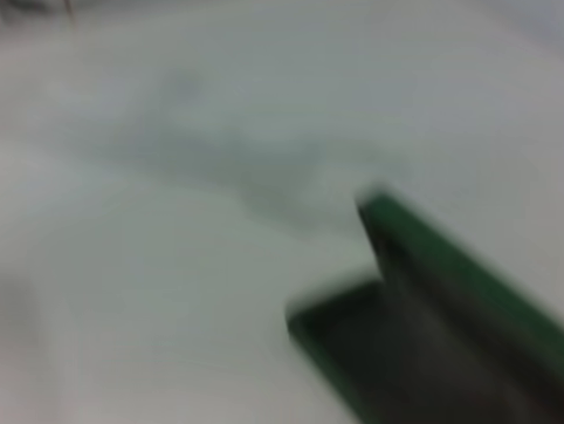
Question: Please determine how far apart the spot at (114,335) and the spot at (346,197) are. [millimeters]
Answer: approx. 197 mm

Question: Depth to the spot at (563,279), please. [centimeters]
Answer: approx. 43.6 cm

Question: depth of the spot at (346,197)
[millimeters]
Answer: approx. 519 mm

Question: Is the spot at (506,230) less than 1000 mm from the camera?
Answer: yes

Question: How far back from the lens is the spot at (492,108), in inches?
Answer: approx. 24.1 in

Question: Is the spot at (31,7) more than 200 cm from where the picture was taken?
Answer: no

